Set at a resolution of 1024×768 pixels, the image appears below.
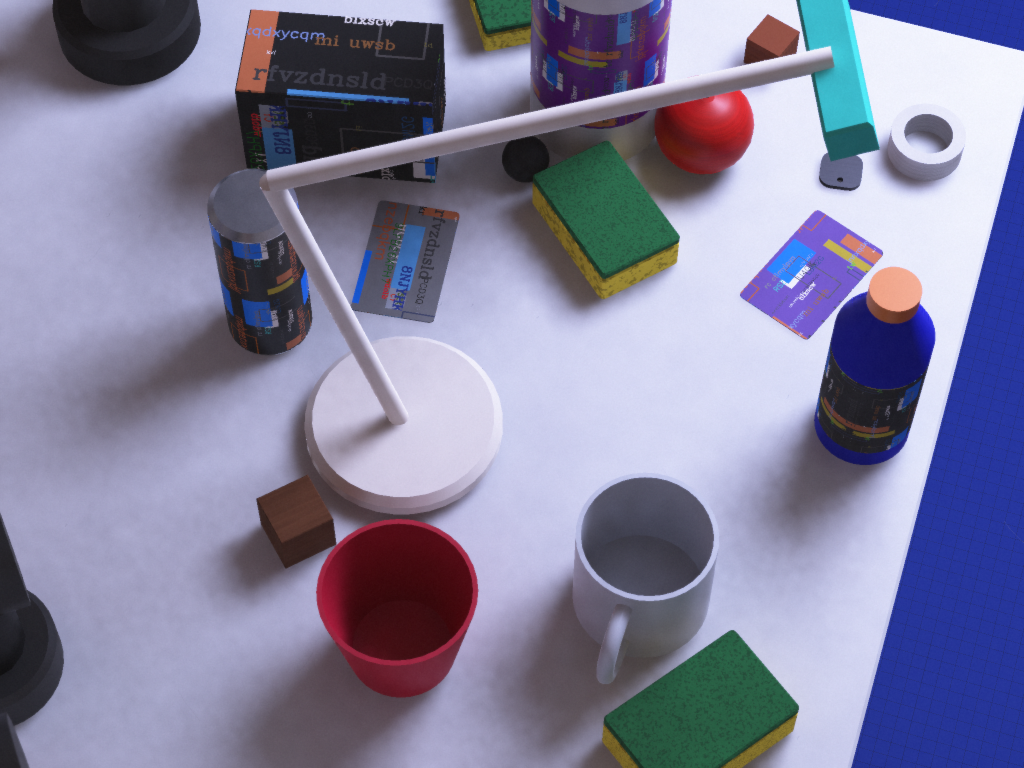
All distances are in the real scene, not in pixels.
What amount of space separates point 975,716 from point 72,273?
963 mm

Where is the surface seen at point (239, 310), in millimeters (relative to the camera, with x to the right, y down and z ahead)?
(-166, -45, 1498)

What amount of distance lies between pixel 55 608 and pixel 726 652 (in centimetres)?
39.6

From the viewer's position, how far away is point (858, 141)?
1217 millimetres

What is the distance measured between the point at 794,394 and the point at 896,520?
0.104 meters

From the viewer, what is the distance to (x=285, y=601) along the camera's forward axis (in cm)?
145.4

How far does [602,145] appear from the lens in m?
1.586

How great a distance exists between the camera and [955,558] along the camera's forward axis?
2222 mm

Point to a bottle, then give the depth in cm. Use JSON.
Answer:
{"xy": [875, 370], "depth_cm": 140.9}

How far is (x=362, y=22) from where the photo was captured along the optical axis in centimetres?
156.8

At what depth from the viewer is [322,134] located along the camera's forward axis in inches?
61.89

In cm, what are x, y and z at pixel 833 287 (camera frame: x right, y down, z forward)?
(20.5, -6.2, 156.6)

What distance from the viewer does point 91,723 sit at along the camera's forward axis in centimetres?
141.5

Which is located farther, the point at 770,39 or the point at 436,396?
the point at 770,39

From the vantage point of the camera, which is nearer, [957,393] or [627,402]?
[627,402]

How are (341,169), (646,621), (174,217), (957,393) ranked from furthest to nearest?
(957,393) → (174,217) → (646,621) → (341,169)

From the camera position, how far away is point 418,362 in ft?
4.978

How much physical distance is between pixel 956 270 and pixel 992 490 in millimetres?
722

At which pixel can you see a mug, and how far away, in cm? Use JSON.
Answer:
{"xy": [643, 558], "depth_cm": 146.5}
